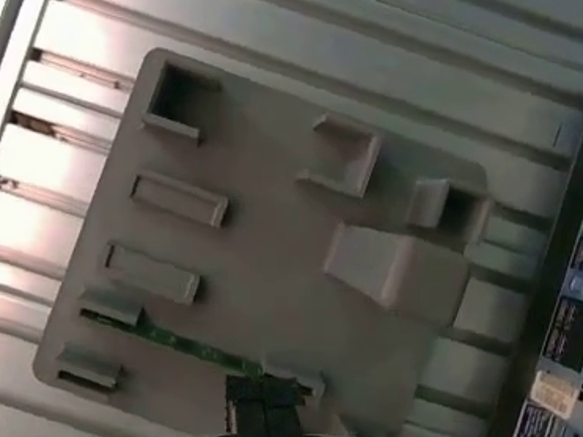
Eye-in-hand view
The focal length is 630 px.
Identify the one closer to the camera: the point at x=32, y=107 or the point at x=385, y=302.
the point at x=385, y=302
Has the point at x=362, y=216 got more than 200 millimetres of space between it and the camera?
yes
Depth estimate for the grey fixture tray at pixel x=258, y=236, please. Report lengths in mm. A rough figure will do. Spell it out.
three hundred sixty-seven millimetres
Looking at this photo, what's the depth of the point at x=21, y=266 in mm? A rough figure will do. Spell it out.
three hundred fifty-nine millimetres
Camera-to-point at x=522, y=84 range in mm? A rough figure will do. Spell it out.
three hundred ninety-five millimetres
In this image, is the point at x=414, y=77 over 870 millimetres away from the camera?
no
